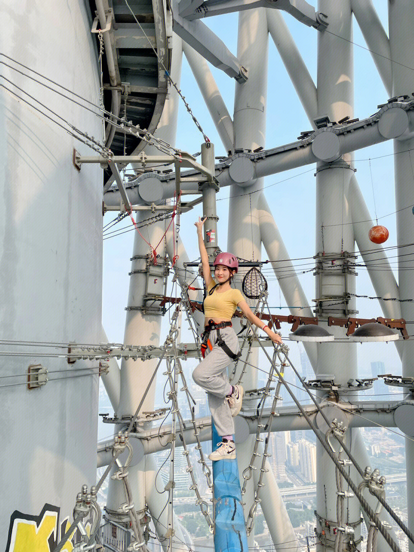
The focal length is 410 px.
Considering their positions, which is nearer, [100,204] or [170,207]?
[100,204]

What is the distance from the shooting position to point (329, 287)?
612 inches

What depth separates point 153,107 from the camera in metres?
8.98

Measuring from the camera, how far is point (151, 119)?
9.34 m

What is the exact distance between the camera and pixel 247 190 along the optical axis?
17.7 meters

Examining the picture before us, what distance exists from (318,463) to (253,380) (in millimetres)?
3955

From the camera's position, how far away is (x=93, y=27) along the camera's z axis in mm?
5992

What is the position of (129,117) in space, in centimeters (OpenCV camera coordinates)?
(-182, -373, 969)

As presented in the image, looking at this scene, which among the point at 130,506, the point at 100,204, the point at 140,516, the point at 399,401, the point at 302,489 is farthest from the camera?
the point at 302,489

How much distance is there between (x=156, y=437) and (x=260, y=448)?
30.1 feet

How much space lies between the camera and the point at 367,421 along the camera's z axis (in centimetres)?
1427

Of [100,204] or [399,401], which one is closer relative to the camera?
[100,204]

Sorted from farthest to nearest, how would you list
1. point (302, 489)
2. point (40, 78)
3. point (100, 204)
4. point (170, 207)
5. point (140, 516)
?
point (302, 489) → point (140, 516) → point (170, 207) → point (100, 204) → point (40, 78)

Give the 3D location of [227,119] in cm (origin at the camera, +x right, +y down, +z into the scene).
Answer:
(96, -730, 1916)

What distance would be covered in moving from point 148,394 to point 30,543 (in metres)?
14.1

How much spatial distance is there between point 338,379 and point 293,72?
43.7 ft

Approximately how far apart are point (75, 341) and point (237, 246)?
13264 mm

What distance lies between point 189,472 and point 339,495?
68.1 inches

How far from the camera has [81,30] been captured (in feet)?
18.3

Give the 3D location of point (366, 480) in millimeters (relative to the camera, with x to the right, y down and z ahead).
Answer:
(1003, 1284, 2578)

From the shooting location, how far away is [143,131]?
566 centimetres

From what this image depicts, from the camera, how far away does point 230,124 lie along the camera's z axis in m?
19.0

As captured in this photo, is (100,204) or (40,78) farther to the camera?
(100,204)
